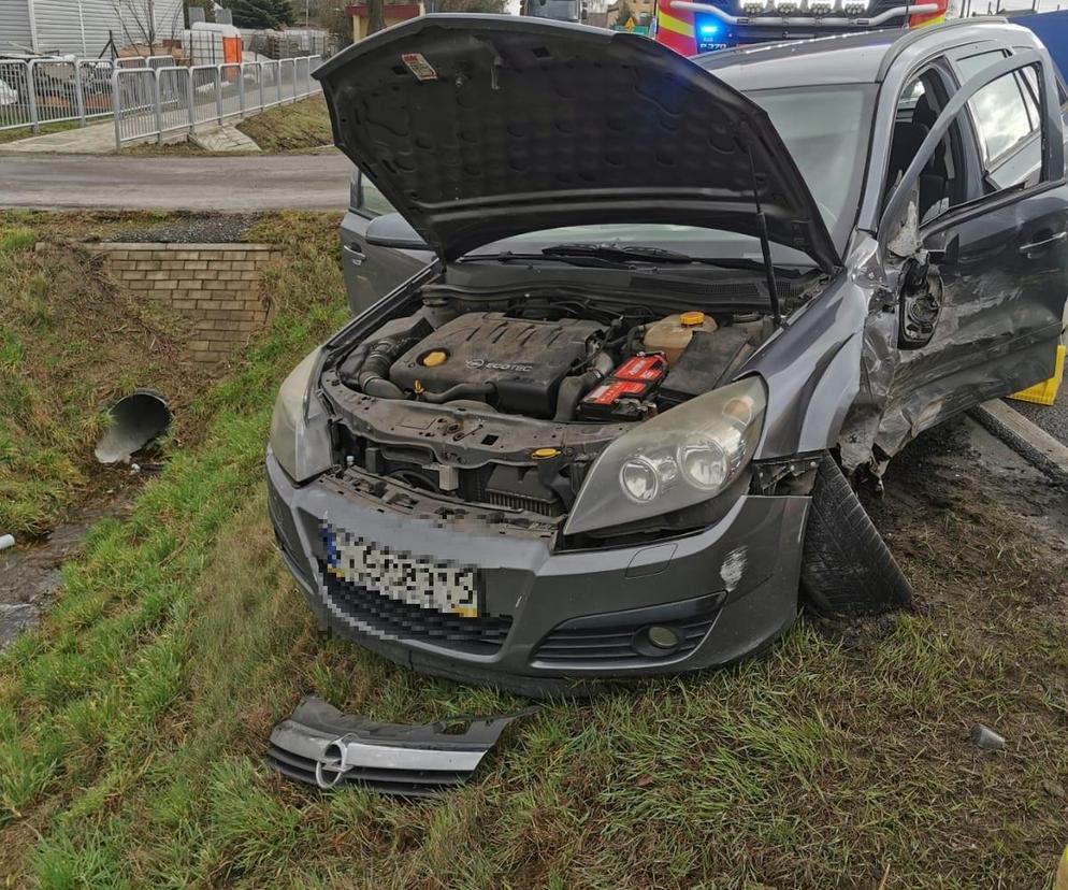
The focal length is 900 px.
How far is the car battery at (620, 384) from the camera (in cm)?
265.0
